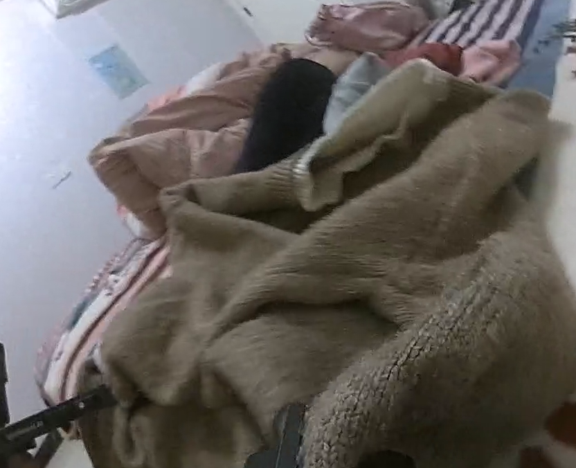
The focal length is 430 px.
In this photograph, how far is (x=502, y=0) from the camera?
933 mm

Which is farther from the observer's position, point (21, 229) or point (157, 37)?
point (157, 37)

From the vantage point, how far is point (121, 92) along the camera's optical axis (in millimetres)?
2757

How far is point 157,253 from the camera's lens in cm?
88.1

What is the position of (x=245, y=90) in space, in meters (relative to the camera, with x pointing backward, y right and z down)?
(-1.111, -0.118, -0.391)

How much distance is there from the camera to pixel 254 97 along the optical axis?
1.133m

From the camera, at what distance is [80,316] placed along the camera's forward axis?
983 millimetres

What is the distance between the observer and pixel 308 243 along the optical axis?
0.215 metres

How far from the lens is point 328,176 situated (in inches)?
12.28

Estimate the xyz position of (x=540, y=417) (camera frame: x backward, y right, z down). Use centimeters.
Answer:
(-11.7, 8.6, 6.0)

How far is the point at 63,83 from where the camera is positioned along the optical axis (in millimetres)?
2487

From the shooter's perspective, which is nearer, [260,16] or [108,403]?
[108,403]

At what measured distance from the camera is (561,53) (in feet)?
1.325

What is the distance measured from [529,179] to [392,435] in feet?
0.767

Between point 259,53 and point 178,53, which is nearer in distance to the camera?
point 259,53

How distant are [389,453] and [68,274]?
2.589m

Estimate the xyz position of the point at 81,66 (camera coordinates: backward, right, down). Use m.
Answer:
(-2.582, -1.438, -1.223)

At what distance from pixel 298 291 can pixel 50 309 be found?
245.1 centimetres

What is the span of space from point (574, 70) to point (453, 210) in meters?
0.294

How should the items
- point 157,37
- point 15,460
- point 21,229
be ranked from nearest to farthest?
point 15,460, point 21,229, point 157,37

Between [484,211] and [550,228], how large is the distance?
0.041m

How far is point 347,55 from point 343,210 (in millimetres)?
1047

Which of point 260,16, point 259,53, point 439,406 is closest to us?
point 439,406
